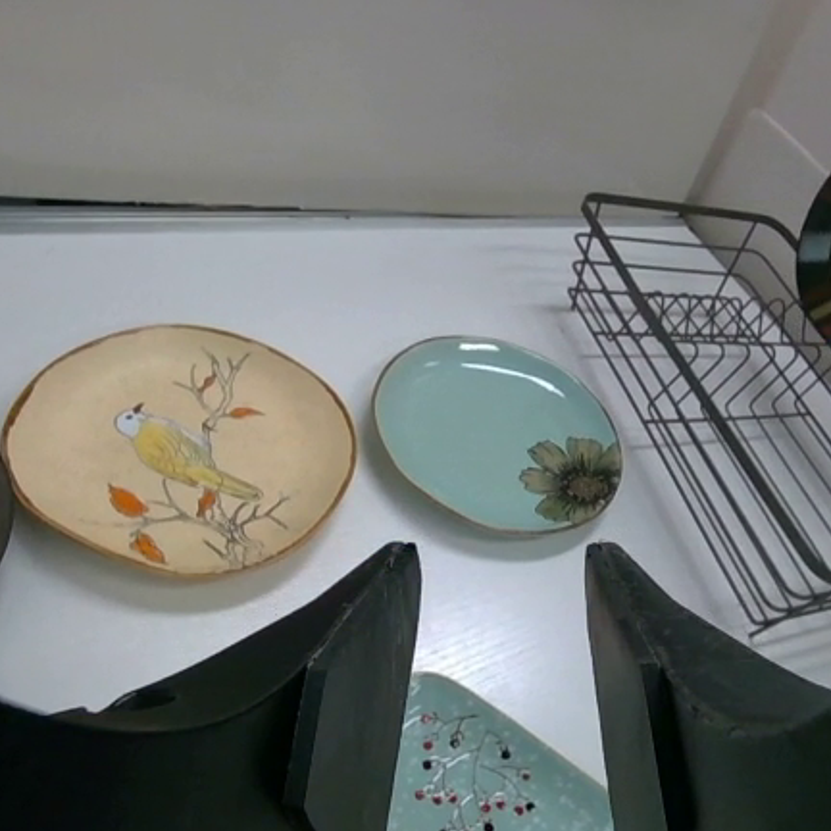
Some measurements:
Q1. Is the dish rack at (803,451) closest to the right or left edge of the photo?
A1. right

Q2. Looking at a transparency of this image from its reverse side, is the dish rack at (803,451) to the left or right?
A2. left

